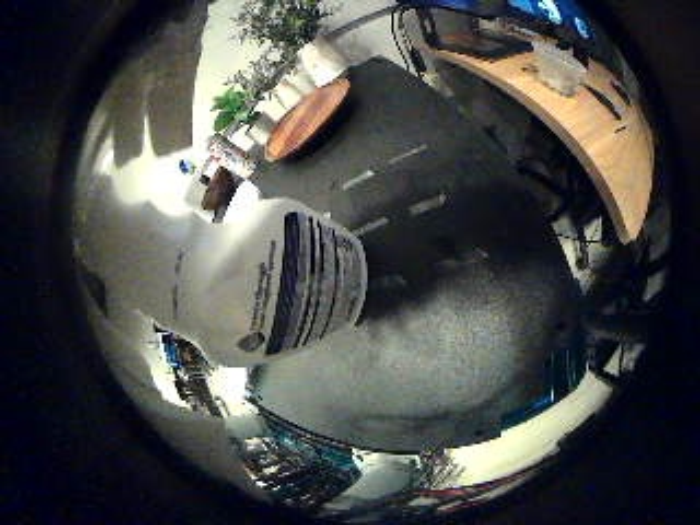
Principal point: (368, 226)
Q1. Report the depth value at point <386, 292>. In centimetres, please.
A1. About 15.1 centimetres.

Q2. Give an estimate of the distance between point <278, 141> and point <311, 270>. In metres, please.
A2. It comes to 0.379 metres.

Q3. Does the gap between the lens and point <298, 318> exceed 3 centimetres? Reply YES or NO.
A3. YES.

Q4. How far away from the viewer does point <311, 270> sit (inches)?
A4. Roughly 3.3 inches from the viewpoint.

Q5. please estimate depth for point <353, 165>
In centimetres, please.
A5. Its depth is about 23.1 centimetres.

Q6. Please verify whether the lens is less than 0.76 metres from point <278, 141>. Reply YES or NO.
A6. YES.

